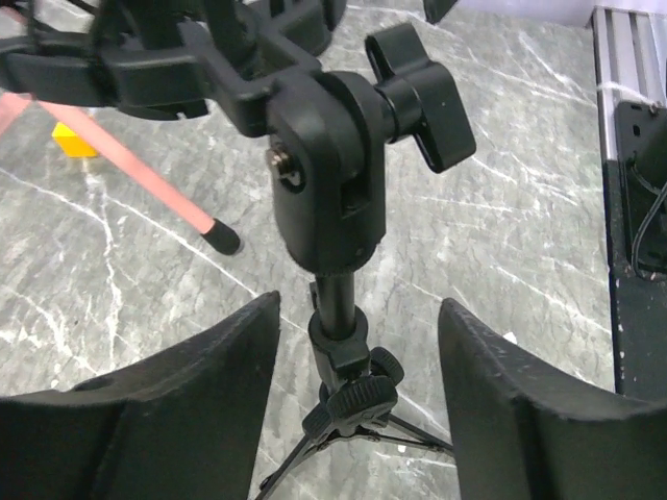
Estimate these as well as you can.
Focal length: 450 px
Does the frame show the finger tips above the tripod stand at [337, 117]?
no
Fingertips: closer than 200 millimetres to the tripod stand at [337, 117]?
yes
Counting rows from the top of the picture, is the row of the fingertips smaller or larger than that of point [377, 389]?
smaller
